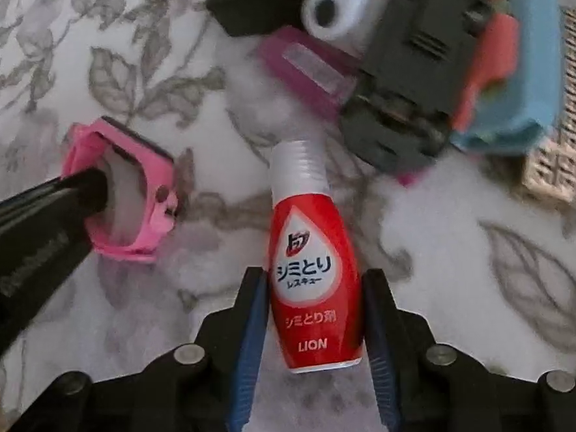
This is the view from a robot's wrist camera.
1. If the robot collected items in top-down order as shown in the photo, which of the red bottle @ 315,278 or the pink watch would be collected later?
The red bottle
2. Two claims: the red bottle @ 315,278 is to the left of the pink watch, or the red bottle @ 315,278 is to the right of the pink watch, from the camera's view. Which direction appears in the false claim: right or left?
Left
3. A horizontal scan of the image sees the pink watch before the red bottle @ 315,278. At which edge, left or right, does the scan finish?
Right
